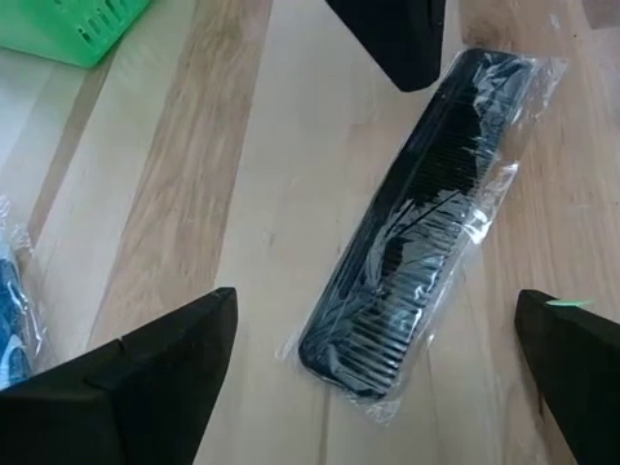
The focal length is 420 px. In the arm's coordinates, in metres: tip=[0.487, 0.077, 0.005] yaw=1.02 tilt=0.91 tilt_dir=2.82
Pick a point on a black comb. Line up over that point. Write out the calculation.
Black comb: at (368, 320)
Spot straight below the gripper: (388, 321)
Offset right in the picture: about -0.005 m
Offset up in the picture: about 0.000 m
Picture right, in the arm's axes = (cos(yaw), sin(yaw)) = (cos(1.02), sin(1.02)) = (0.523, 0.852)
Picture up, in the arm's axes = (-sin(yaw), cos(yaw)) = (-0.852, 0.523)
Move = offset right * picture right + offset up * picture up = -0.005 * (0.523, 0.852) + 0.000 * (-0.852, 0.523) = (-0.003, -0.004) m
New position = tip + move = (0.487, 0.077) + (-0.003, -0.004) = (0.484, 0.073) m
Distance to move = sqrt((-0.003)^2 + (-0.004)^2) = 0.005 m
Lined up before moving (within 0.02 m)? 0.005 < 0.02, so yes
